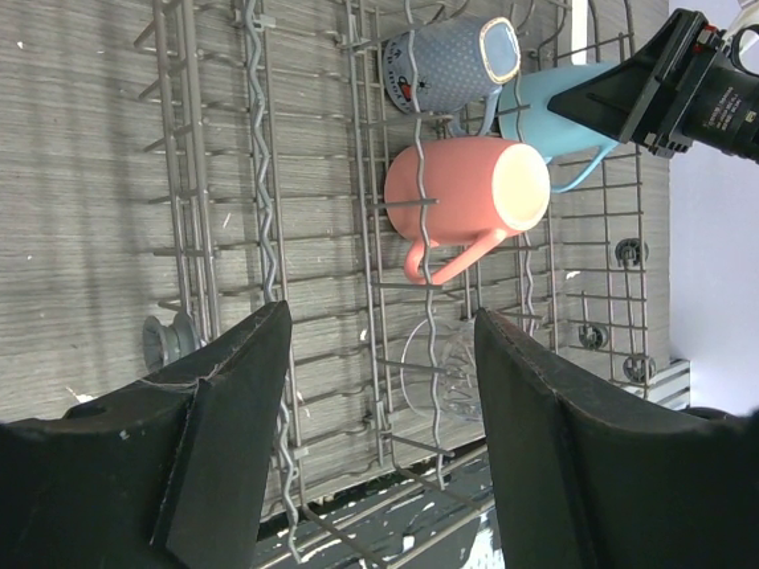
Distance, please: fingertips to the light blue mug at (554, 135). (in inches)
My estimate: 14.7 in.
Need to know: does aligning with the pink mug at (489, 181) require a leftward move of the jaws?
no
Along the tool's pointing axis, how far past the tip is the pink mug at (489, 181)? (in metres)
About 0.162 m.
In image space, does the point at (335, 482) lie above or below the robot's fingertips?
In the shot, the point at (335, 482) is below the robot's fingertips.
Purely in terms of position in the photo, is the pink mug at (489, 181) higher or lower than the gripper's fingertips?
The pink mug at (489, 181) is higher in the photo.
